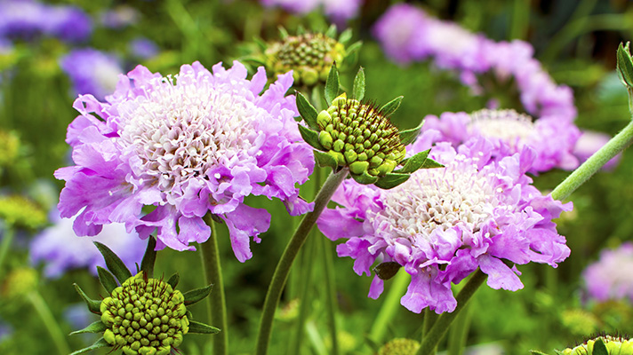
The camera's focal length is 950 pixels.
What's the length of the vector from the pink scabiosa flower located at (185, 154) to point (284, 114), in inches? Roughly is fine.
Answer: Around 1 inch
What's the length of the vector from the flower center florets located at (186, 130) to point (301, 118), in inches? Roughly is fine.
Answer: Around 1 inch
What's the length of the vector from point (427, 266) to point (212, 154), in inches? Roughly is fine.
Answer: Around 2 inches
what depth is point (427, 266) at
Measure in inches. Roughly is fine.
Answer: Around 8 inches
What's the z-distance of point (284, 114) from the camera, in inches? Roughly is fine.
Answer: Around 8 inches
